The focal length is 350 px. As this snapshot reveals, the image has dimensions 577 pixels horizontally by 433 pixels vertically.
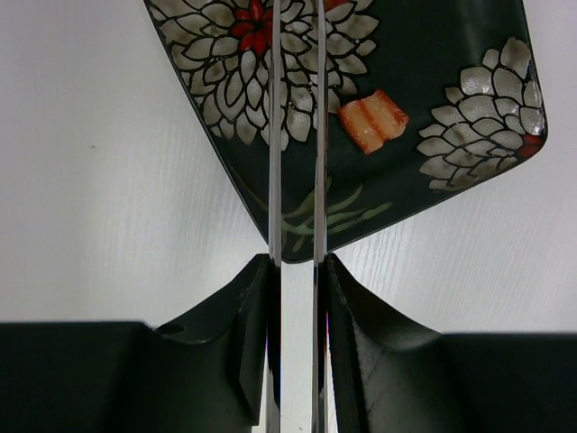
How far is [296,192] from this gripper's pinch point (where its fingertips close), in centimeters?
8.6

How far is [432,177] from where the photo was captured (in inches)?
9.04

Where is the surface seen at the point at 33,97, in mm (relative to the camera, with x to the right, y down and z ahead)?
(-158, -72, 212)

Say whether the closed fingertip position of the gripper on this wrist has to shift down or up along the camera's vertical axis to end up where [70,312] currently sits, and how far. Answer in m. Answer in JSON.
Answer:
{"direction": "down", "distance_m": 0.050}

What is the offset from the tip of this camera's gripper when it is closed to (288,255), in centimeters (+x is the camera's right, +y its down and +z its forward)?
(-0.4, 0.5, 7.1)

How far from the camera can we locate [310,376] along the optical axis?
286 mm

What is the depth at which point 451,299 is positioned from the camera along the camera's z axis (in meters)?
0.276

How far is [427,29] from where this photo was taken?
210 mm

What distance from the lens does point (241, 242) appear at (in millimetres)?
249

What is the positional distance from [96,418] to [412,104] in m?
0.232

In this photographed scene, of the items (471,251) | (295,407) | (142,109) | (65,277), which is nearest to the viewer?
(142,109)

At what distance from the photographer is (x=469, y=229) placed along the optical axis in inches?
10.27

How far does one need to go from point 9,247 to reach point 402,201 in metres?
0.265

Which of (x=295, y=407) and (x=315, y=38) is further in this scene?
(x=295, y=407)

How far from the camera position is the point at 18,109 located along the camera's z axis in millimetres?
213

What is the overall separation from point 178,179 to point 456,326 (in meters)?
0.243

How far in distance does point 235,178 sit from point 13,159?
0.143 m

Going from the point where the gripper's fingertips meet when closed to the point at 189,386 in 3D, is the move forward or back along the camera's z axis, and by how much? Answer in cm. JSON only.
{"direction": "back", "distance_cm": 11.4}

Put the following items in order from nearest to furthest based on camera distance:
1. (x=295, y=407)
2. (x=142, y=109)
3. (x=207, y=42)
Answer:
(x=207, y=42) → (x=142, y=109) → (x=295, y=407)

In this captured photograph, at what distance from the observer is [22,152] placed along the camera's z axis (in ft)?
0.720

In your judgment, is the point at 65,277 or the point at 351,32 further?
the point at 65,277

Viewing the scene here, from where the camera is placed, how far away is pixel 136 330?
0.112ft

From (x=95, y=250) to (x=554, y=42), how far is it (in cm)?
33.8

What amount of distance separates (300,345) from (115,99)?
217 mm

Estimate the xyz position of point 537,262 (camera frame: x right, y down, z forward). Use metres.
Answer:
(0.192, 0.035, 0.274)

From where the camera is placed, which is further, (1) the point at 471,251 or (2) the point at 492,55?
(1) the point at 471,251

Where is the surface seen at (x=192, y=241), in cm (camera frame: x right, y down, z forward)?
(-7.0, 1.7, 24.5)
